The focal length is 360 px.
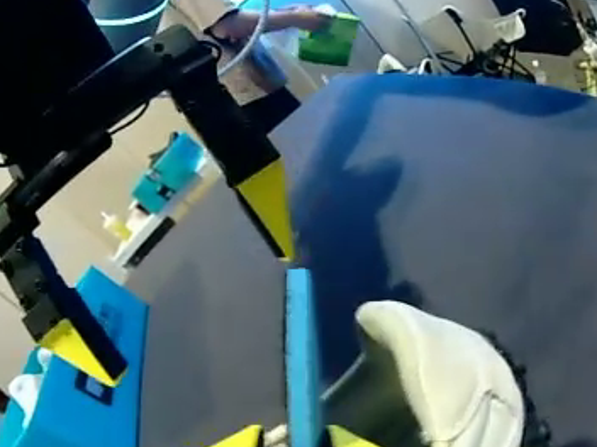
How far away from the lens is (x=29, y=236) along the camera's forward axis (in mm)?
127

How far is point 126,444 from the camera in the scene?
1.080ft

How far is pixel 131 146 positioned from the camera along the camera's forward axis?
218.6 cm

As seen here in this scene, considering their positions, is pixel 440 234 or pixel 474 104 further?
pixel 474 104

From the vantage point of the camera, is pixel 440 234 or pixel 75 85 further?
pixel 440 234

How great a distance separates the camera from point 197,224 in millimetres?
761

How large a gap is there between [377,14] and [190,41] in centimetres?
210.1

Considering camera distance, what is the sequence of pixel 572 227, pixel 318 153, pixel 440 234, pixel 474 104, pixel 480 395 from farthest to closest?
pixel 318 153 > pixel 474 104 > pixel 440 234 > pixel 572 227 > pixel 480 395

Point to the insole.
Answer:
(302,359)

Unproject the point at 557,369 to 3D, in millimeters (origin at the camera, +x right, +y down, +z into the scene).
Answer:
(143, 72, 146)

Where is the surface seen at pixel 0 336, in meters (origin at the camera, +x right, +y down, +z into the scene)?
(-1.934, 0.614, 1.642)

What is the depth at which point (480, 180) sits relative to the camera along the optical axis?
0.292 m

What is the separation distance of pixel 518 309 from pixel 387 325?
14.3cm

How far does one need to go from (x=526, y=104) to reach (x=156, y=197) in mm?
1521

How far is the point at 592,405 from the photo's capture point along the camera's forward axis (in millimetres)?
118

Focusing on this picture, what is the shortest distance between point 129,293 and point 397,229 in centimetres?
51.3

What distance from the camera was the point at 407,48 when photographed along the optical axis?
6.261ft

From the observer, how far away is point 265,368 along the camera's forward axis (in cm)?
30.2
